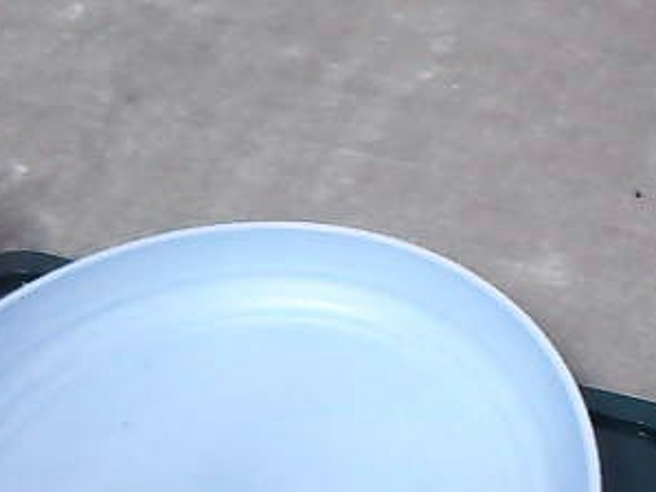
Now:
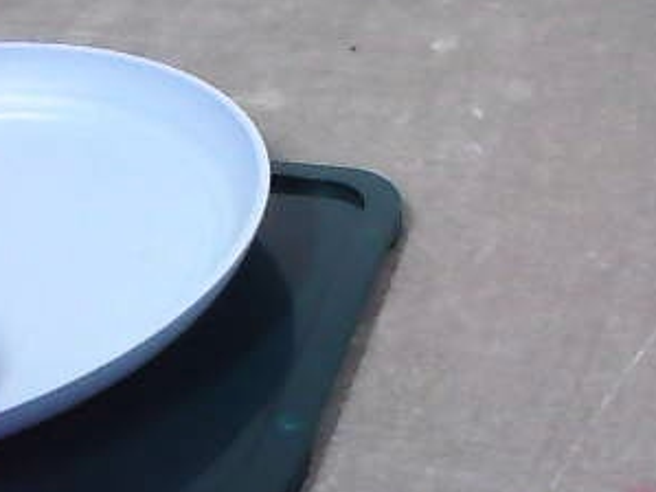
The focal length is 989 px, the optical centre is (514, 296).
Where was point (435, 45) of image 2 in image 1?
out of view
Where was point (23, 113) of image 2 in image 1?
[310, 300]
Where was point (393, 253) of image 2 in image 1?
out of view
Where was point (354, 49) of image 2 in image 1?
[639, 195]
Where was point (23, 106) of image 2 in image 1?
[311, 293]
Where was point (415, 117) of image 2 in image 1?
out of view
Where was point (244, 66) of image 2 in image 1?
[523, 215]
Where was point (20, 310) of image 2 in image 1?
out of view
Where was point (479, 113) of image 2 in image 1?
out of view
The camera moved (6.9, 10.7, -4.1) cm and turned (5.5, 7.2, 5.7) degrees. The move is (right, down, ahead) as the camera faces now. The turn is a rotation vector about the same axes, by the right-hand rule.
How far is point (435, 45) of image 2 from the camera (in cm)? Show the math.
Same point in image 1: out of view, so can't triangulate
Depth ~ 45.0 cm
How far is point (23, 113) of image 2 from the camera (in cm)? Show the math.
Same point in image 1: (310, 300)
Lens distortion: small
With the camera's turn undone = (310, 300) rotated by (-5.5, -7.2, -5.7) degrees = (181, 425)
Parallax in y = 425 - 113 = 312 px
Pixels from centre = 425 - 296 = 129 px
Depth = (focal length * move down - pixels from centre * move ahead) / parallax = (989 * 10.7 - 129 * (-4.1)) / 312 = (10582.3 - (-528.9)) / 312 = 11111.2 / 312 = 35.6 cm
